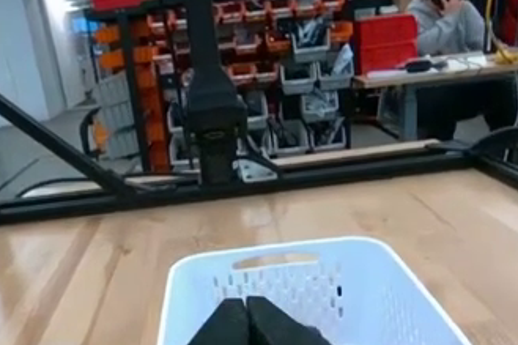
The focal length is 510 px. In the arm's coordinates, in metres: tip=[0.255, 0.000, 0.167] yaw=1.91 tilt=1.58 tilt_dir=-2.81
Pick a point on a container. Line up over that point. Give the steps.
Container: pixel (339, 282)
Spot straight below the gripper: below the picture
Offset right in the picture ≈ 0.080 m
Offset up in the picture ≈ 0.236 m
Picture right, in the arm's axes = (cos(yaw), sin(yaw)) = (cos(1.91), sin(1.91)) = (-0.333, 0.943)
Picture up, in the arm's axes = (-sin(yaw), cos(yaw)) = (-0.943, -0.333)
Move = offset right · picture right + offset up · picture up = 0.080 · (-0.333, 0.943) + 0.236 · (-0.943, -0.333) = (-0.249, -0.003) m
New position = tip + move = (0.255, 0.000) + (-0.249, -0.003) = (0.006, -0.003) m
Distance to move = √((-0.249)² + (-0.003)²) = 0.249 m
Lined up to begin with (within 0.02 m)? 0.249 ≥ 0.02, so no
